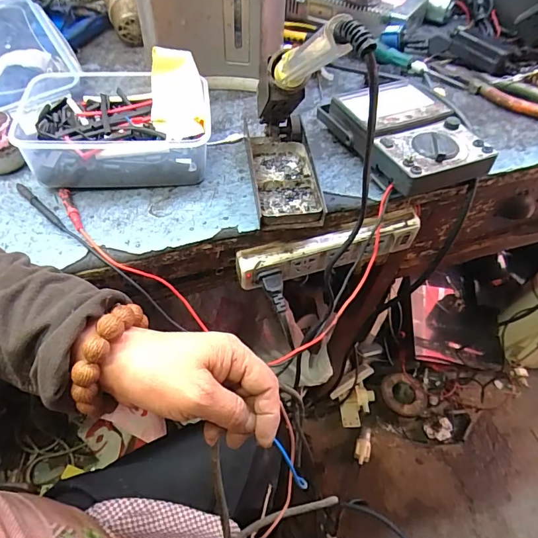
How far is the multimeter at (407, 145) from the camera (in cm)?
47.9
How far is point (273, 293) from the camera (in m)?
0.44
